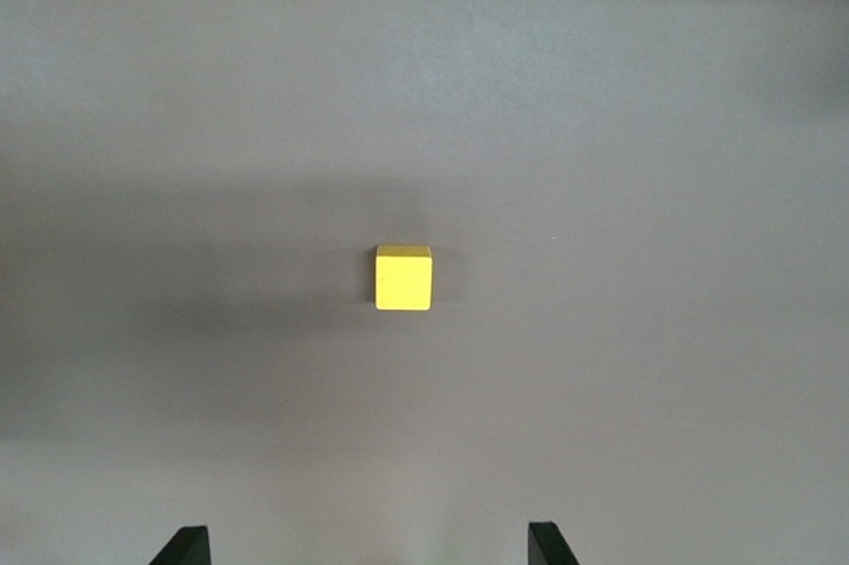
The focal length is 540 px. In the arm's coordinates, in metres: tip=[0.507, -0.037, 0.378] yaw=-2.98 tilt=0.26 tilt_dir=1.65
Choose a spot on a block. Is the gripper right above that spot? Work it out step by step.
Block: at (404, 276)
Spot straight below the gripper: (397, 267)
Error right in the image ~ 0.006 m
Error up in the image ~ -0.008 m
Image right, in the arm's axes = (cos(yaw), sin(yaw)) = (cos(-2.98), sin(-2.98)) = (-0.987, -0.161)
Image up, in the arm's axes = (-sin(yaw), cos(yaw)) = (0.161, -0.987)
Move = error right * image right + error up * image up = 0.006 * (-0.987, -0.161) + (-0.008) * (0.161, -0.987) = (-0.007, 0.007) m
New position = tip + move = (0.507, -0.037) + (-0.007, 0.007) = (0.500, -0.030) m
Distance to move = sqrt((-0.007)**2 + 0.007**2) = 0.010 m
Lined up (within 0.02 m)? 0.010 < 0.02, so yes
